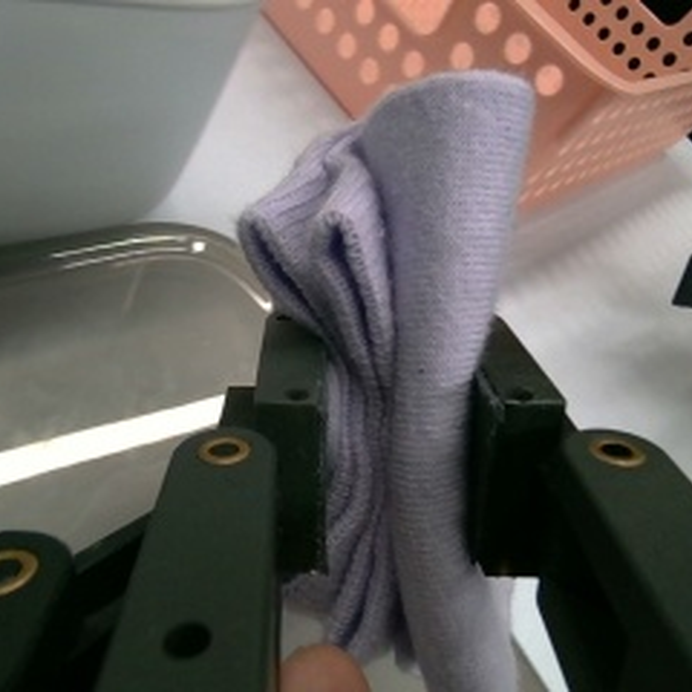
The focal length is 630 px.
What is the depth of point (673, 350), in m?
0.29
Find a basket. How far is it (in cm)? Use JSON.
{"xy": [638, 64], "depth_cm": 42.5}
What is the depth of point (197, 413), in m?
0.16
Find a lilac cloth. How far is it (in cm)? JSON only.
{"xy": [373, 237], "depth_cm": 8.3}
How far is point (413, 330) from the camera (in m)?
0.08
